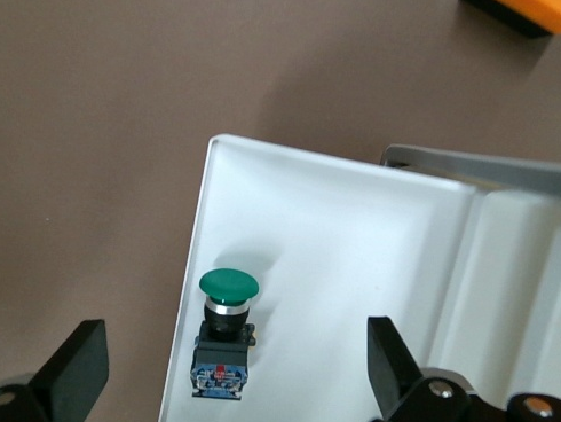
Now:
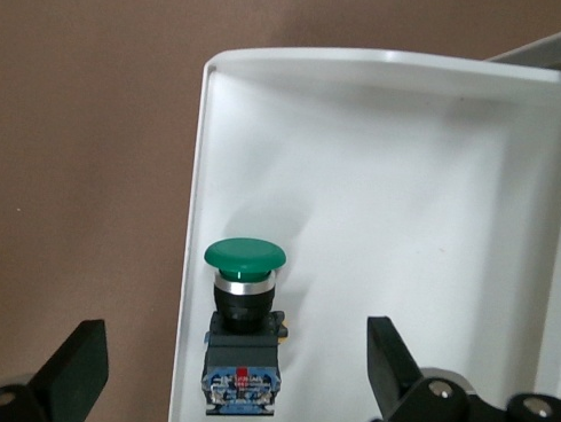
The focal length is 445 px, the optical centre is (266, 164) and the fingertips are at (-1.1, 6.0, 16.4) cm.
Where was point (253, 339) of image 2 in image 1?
[230, 346]
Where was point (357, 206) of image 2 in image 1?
[316, 252]
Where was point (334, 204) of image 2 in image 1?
[299, 249]
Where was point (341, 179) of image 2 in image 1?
[306, 231]
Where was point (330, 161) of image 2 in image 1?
[299, 217]
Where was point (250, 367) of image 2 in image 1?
[226, 365]
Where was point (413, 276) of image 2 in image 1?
[353, 306]
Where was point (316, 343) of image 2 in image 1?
[276, 349]
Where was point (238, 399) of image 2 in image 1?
[216, 387]
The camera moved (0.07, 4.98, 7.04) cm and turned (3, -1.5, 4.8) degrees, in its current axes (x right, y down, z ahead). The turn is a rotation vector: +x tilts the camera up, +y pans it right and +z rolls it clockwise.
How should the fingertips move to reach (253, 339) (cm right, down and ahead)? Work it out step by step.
Same point in image 1: (230, 346)
Lens distortion: small
Corrected for the turn = (230, 346) rotated by (-3, 1.5, -4.8) degrees = (258, 375)
Shift in y = 375 - 339 = 36 px
Pixels from centre = 375 - 164 = 211 px
Depth = (focal length * move down - pixels from centre * move ahead) / shift = (445 * 4.98 - 211 * 7.04) / 36 = (2216.1 - 1485.44) / 36 = 730.66 / 36 = 20.3 cm
Right of the camera = (x - centre x) * depth / focal length = (253 - 266) * 20.3 / 445 = -0.6 cm
Down from the camera = (y - centre y) * depth / focal length = (339 - 164) * 20.3 / 445 = 8.0 cm
From the fingertips = (right, down, depth) - fingertips = (-0.6, 8.0, 20.3) - (-1.1, 6.0, 16.4) = (0.5, 2.0, 3.9) cm
Between the fingers? no
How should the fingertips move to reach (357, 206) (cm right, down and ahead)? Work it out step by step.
Same point in image 1: (316, 252)
Lens distortion: small
Corrected for the turn = (316, 252) rotated by (-3, 1.5, -4.8) degrees = (337, 272)
Shift in y = 272 - 206 = 66 px
Pixels from centre = 272 - 164 = 108 px
Depth = (focal length * move down - pixels from centre * move ahead) / shift = (445 * 4.98 - 108 * 7.04) / 66 = (2216.1 - 760.32) / 66 = 1455.78 / 66 = 22.1 cm
Right of the camera = (x - centre x) * depth / focal length = (357 - 266) * 22.1 / 445 = 4.5 cm
Down from the camera = (y - centre y) * depth / focal length = (206 - 164) * 22.1 / 445 = 2.1 cm
From the fingertips = (right, down, depth) - fingertips = (4.5, 2.1, 22.1) - (-1.1, 6.0, 16.4) = (5.6, -3.9, 5.7) cm
Between the fingers? no
